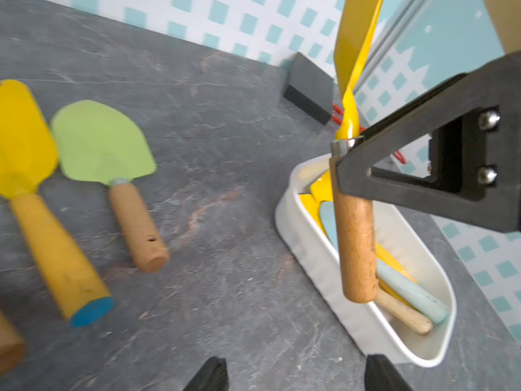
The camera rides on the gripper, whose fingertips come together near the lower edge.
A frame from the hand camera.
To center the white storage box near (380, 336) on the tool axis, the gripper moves 8.7 centimetres to the right and 12.1 centimetres down.
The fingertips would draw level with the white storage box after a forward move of 12.0 centimetres.
